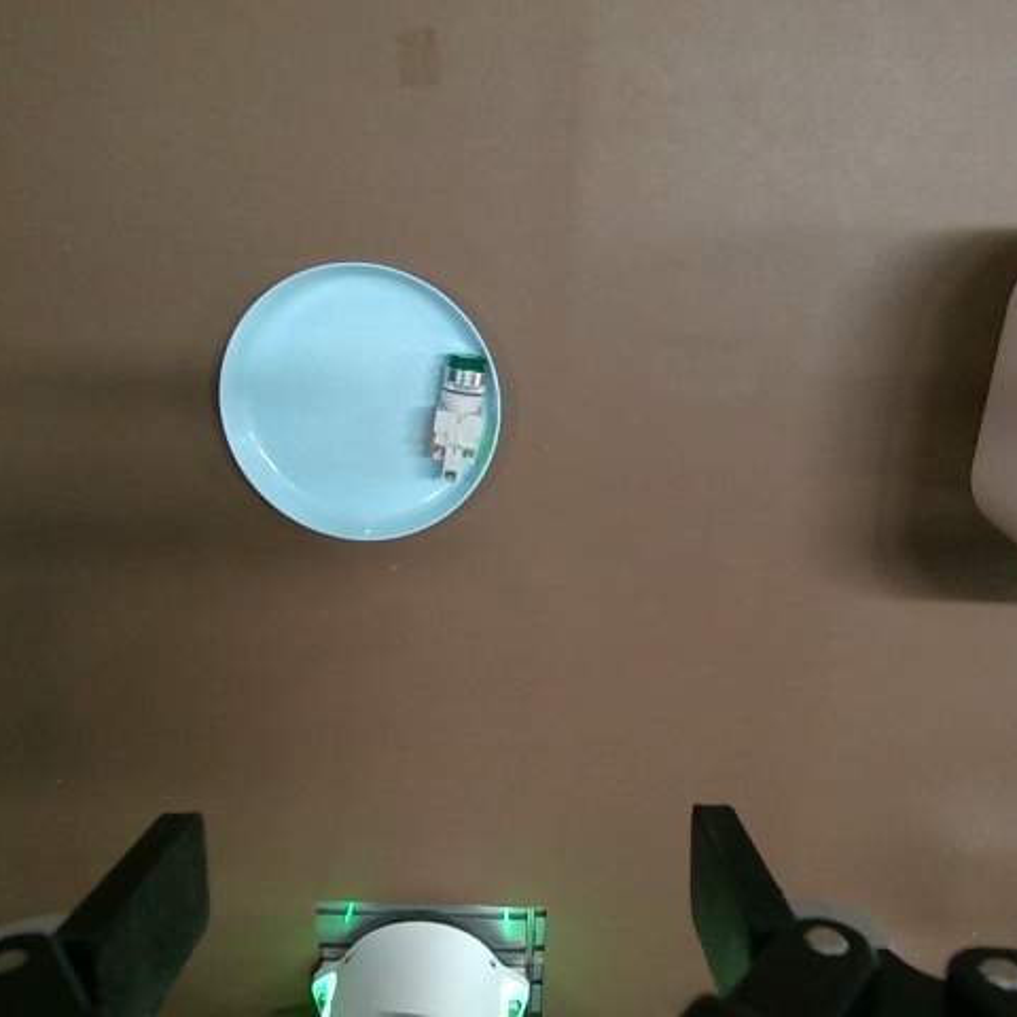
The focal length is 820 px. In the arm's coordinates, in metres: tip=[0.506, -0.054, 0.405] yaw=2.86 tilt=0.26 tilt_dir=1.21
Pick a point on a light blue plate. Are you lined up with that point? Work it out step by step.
Light blue plate: pixel (331, 371)
Where the gripper would land: (500, 401)
Offset right in the image ≈ -0.112 m
Offset up in the image ≈ 0.023 m
Image right, in the arm's axes = (cos(yaw), sin(yaw)) = (cos(2.86), sin(2.86)) = (-0.961, 0.278)
Image up, in the arm's axes = (-sin(yaw), cos(yaw)) = (-0.278, -0.961)
Move = offset right × image right + offset up × image up = -0.112 × (-0.961, 0.278) + 0.023 × (-0.278, -0.961) = (0.101, -0.053) m
New position = tip + move = (0.506, -0.054) + (0.101, -0.053) = (0.607, -0.107) m
Length of the move = √(0.101² + (-0.053)²) = 0.114 m
Lined up (within 0.02 m)? 0.114 ≥ 0.02, so no
